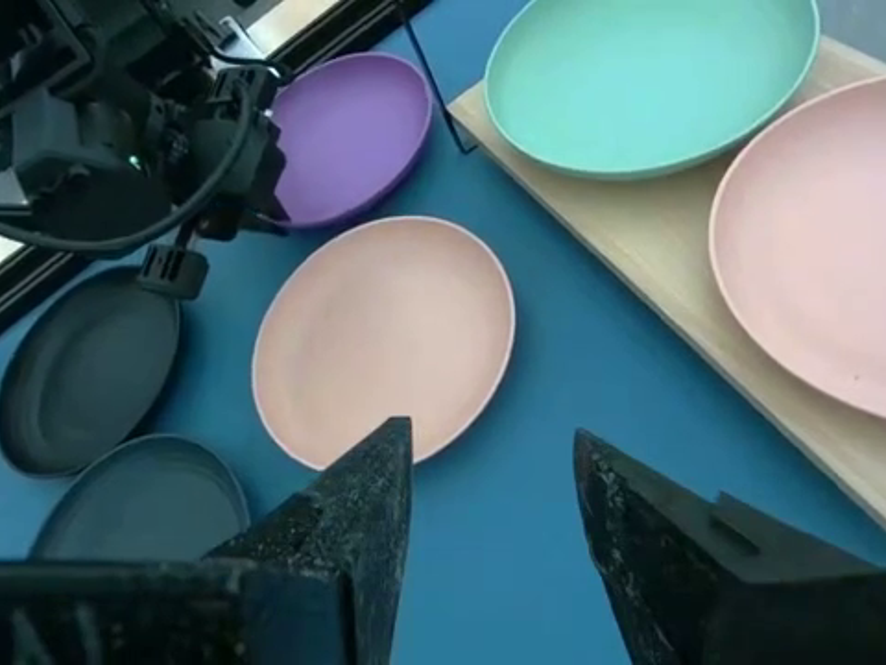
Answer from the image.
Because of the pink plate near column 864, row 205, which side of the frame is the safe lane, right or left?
Left

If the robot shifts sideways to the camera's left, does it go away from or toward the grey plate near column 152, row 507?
Toward

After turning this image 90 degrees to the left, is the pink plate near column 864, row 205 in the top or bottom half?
Top

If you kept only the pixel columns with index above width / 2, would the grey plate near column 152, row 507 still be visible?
No

